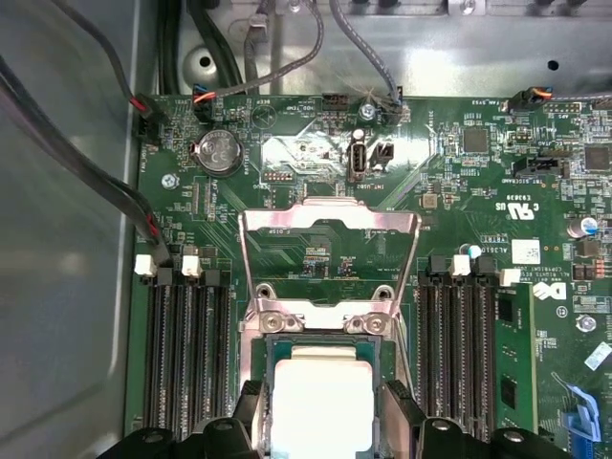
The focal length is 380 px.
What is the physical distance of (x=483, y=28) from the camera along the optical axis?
0.660 ft

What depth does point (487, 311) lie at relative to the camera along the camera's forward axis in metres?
0.168

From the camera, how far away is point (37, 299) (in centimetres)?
12.1

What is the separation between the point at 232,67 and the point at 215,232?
0.295 ft

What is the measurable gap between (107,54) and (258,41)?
86 millimetres

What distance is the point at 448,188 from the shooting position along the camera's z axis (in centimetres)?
17.9

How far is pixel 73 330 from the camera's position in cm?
13.9

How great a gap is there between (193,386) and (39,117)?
124mm

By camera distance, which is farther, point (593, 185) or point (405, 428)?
point (593, 185)

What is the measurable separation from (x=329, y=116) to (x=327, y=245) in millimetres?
63

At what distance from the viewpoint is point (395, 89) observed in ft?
0.485

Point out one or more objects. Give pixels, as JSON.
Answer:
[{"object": "cpu cover", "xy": [330, 223]}]

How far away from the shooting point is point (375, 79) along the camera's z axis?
0.198 metres

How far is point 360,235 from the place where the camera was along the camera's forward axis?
0.177 meters

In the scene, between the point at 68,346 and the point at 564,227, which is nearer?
the point at 68,346

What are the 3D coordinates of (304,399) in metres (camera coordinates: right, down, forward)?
(-0.001, 0.071, 0.161)

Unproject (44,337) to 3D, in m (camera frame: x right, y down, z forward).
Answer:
(-0.087, 0.034, 0.124)

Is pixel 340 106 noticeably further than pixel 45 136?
Yes
